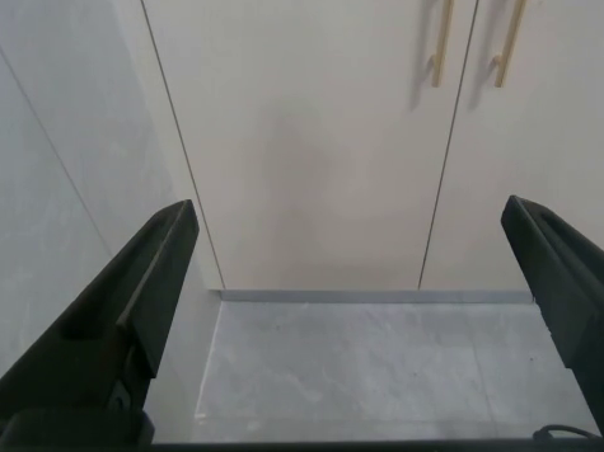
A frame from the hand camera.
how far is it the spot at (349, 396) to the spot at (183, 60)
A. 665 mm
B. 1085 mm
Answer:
A
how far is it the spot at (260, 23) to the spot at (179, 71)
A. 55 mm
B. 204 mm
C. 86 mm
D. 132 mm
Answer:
D
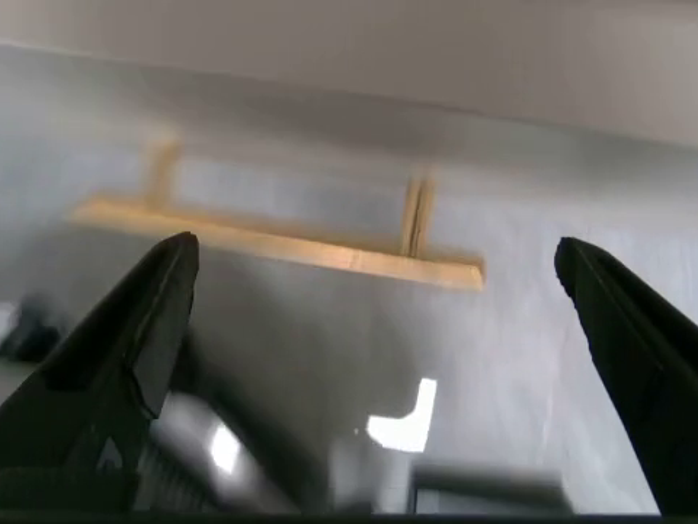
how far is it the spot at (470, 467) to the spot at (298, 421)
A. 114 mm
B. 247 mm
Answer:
B
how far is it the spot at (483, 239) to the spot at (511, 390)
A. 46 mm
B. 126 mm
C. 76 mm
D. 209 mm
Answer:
D
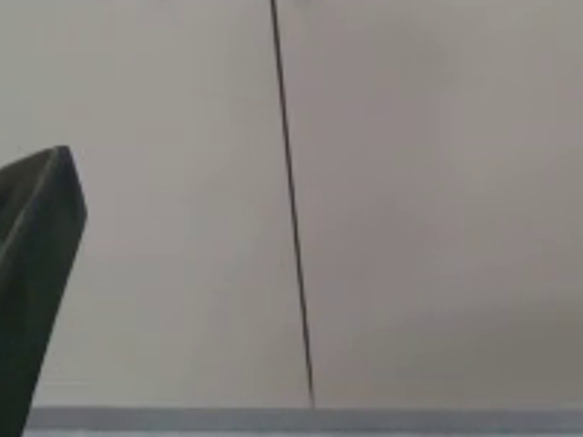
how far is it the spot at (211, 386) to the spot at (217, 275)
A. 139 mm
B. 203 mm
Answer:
A
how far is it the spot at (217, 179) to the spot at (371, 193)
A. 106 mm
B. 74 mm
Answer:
A
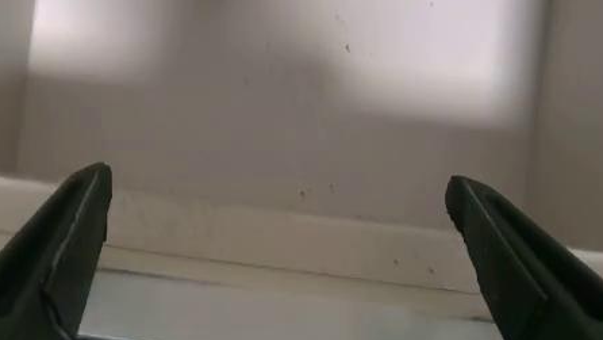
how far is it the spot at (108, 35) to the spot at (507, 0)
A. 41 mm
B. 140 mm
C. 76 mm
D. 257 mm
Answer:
D
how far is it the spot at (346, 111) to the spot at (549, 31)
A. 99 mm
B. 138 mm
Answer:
B
